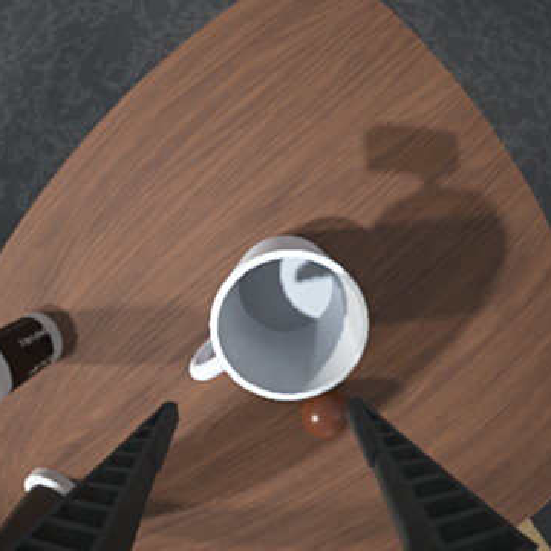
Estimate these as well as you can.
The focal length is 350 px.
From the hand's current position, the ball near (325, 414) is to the right.
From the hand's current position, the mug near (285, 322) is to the right.
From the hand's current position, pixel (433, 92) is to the right.
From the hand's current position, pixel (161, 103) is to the left.
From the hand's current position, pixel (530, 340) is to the right.
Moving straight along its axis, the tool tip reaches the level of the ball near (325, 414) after 13 cm.
